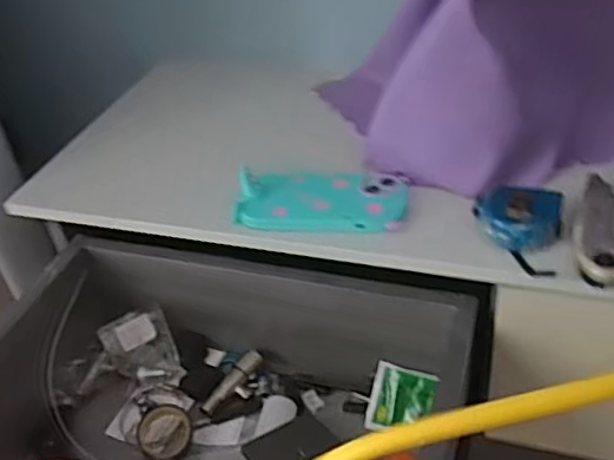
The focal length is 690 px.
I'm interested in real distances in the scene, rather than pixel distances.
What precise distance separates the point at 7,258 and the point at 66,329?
0.528 ft

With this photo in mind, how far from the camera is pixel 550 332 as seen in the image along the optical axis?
2.168ft

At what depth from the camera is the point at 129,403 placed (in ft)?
2.386

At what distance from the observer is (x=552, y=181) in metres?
0.649

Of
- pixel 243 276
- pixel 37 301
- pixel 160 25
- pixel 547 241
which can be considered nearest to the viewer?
pixel 547 241

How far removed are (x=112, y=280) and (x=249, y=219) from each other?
0.204m

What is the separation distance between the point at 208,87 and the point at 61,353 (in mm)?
469

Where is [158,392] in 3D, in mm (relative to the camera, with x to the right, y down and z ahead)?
(-163, 178, 745)

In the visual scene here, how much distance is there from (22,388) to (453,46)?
0.531 m

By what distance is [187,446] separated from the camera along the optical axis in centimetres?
69.0

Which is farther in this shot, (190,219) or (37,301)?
(190,219)

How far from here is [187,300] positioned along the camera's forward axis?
2.544 feet

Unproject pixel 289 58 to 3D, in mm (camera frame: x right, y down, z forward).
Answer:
(-27, -259, 1052)

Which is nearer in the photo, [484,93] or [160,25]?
[484,93]

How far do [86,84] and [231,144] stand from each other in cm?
22.6

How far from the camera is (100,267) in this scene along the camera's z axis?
75.9 cm

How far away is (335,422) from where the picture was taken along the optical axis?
70.8cm

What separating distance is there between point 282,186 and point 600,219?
11.49 inches

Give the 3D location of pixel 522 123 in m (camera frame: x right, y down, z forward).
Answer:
(0.198, -0.098, 0.634)

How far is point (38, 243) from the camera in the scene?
83.8cm

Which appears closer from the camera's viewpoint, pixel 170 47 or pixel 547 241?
pixel 547 241

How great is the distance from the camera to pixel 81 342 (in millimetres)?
754

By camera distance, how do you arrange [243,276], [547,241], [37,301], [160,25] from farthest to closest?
[160,25], [243,276], [37,301], [547,241]
